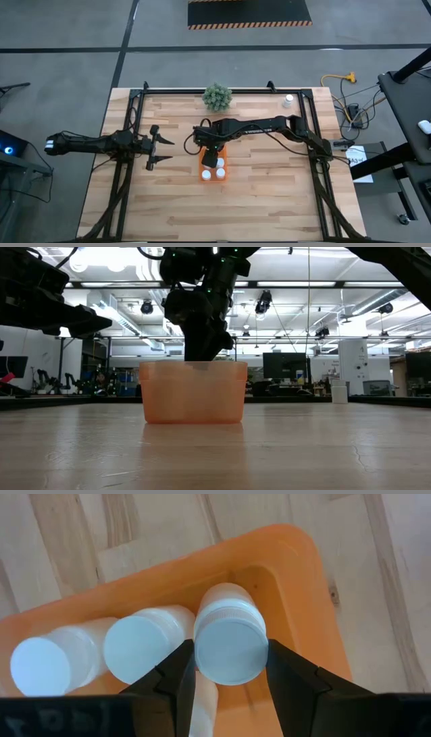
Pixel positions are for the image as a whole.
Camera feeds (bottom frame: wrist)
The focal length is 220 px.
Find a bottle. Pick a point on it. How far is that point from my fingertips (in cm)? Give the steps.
Where the fingertips would meet: at (235, 652), depth ≈ 10.9 cm
Bottle: at (229, 637), depth ≈ 10.0 cm
Forward = object depth − fingertip depth = 10.0 − 10.9 = -0.9 cm
Right of the fingertips ≈ -0.4 cm
Down from the fingertips ≈ -0.8 cm
Distance = √(forward² + right² + down²) = √((-0.9)² + (-0.4)² + (-0.8)²) = 1.3 cm
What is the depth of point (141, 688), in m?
0.062
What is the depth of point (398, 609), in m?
0.161
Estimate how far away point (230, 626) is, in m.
0.099
